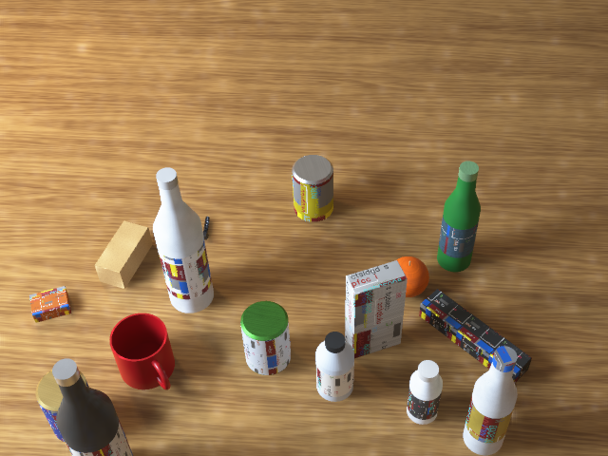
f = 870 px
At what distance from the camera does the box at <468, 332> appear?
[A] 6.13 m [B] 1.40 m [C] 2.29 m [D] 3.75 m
B
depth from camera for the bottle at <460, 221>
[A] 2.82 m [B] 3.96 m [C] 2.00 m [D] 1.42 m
D
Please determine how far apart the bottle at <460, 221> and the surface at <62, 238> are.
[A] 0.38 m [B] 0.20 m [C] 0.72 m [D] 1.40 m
C
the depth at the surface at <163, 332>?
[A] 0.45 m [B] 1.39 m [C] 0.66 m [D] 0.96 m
B
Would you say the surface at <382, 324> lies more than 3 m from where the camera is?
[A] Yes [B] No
B
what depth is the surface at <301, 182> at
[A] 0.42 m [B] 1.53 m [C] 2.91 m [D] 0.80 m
B
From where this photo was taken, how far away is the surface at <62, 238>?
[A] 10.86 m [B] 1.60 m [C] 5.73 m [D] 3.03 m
B
